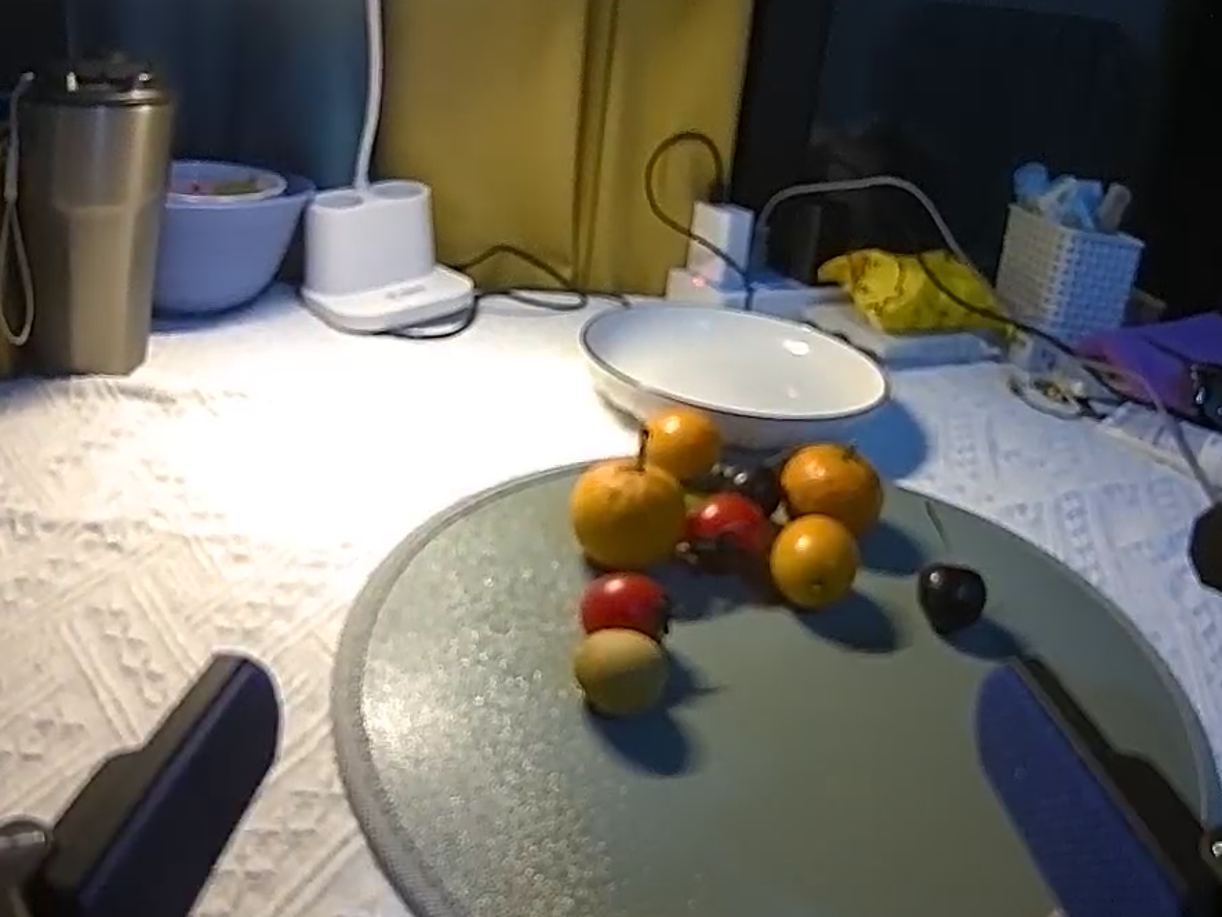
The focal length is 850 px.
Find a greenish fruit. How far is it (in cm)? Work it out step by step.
Location: (619, 669)
Endpoints: (573, 673), (669, 673)
Size in the image = 669 - 573 = 96 px
Real size ≈ 2.8 cm
Depth = focal length × real size / size in the image = 850 × 2.8 / 96 = 24.8 cm
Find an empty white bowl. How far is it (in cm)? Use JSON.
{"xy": [731, 366], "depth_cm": 52.5}
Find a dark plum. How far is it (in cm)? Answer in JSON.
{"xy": [952, 597], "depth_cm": 29.3}
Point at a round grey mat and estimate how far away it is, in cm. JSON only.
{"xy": [806, 848], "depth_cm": 20.4}
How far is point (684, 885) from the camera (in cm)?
19.0
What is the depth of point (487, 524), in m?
0.333
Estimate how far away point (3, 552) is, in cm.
25.3
